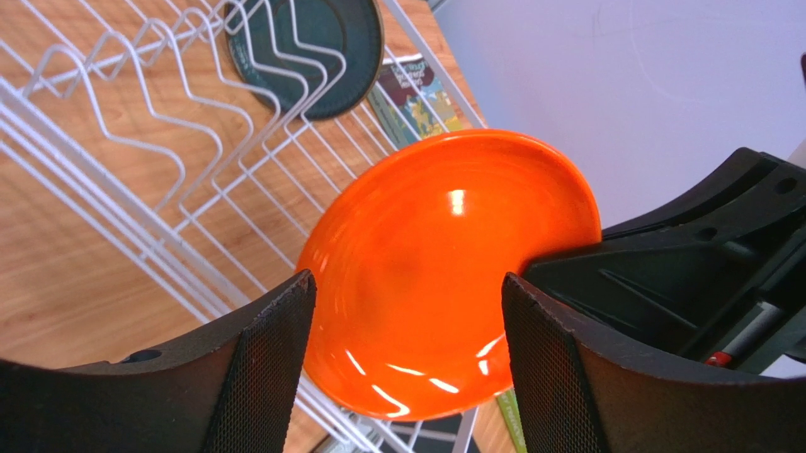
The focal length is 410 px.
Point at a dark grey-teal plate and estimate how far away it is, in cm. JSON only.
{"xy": [359, 40], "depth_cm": 33.7}
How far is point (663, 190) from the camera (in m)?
0.61
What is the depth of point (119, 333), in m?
0.24
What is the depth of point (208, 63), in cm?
35.1
